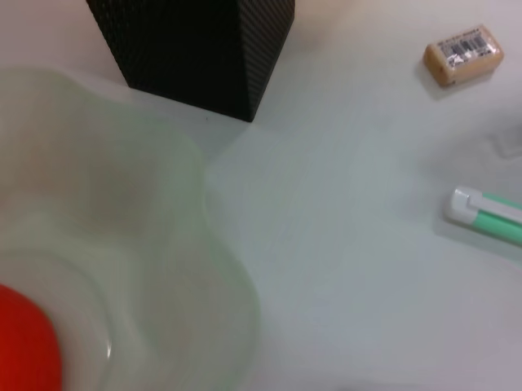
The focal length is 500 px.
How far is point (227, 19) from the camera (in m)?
0.188
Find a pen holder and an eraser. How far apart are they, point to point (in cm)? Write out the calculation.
Pen holder: at (196, 49), depth ≈ 21.3 cm
Eraser: at (464, 55), depth ≈ 25.4 cm
Offset in the image plane ≈ 13.1 cm
Depth offset = 25.4 - 21.3 = 4.1 cm
Total distance = √(offset in the image plane² + depth offset²) = √(13.1² + 4.1²) = 13.7 cm
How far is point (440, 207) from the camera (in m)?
0.239
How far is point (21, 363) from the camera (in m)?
0.192
